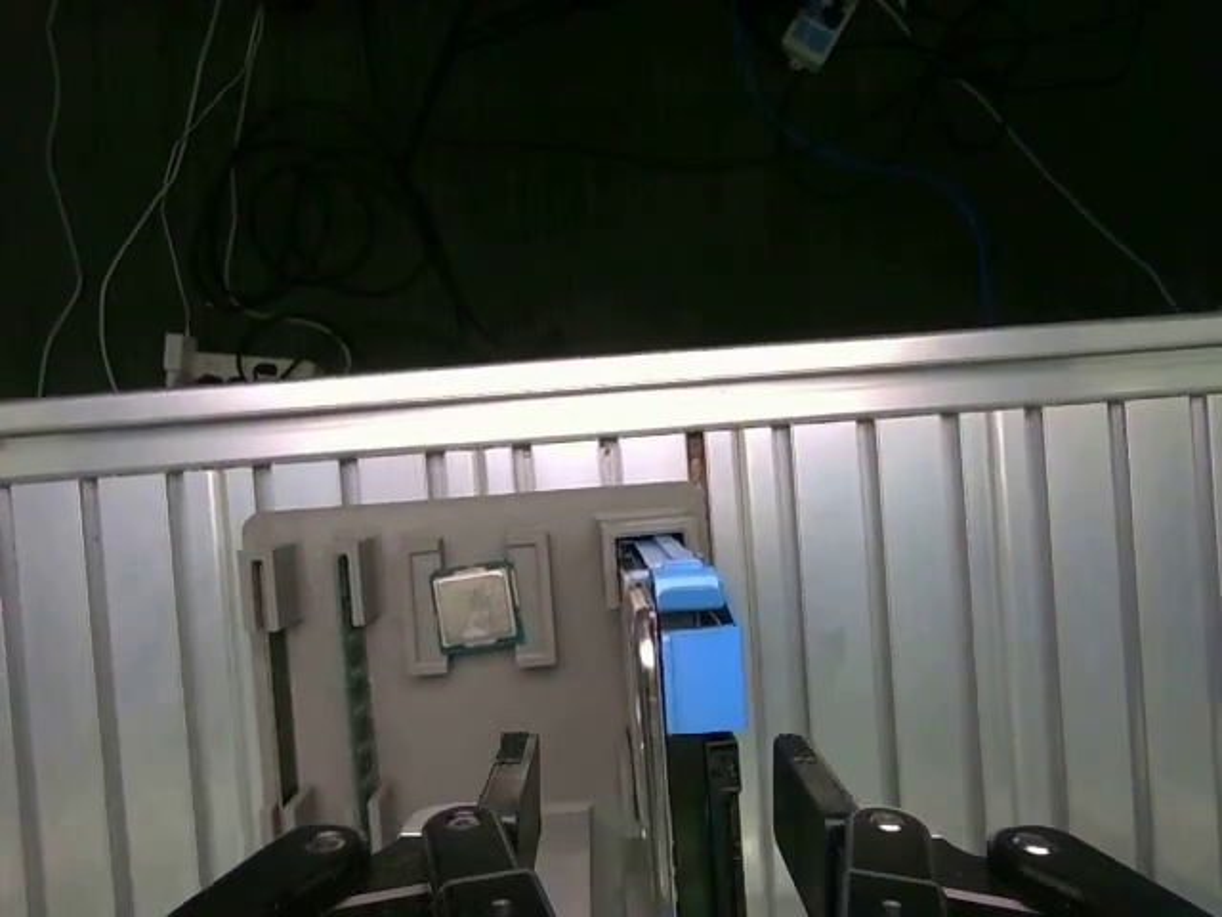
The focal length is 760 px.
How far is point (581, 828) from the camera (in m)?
0.327
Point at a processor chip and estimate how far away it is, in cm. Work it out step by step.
Location: (472, 597)
Edges: (470, 568), (482, 648)
Apparent size = √((482 - 470)² + (648 - 568)²) = 81 px
Actual size ≈ 3.5 cm
Distance from the camera = focal length · actual size / apparent size = 760 · 3.5 / 81 = 32.8 cm
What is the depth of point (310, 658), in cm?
33.7
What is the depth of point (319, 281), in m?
1.174
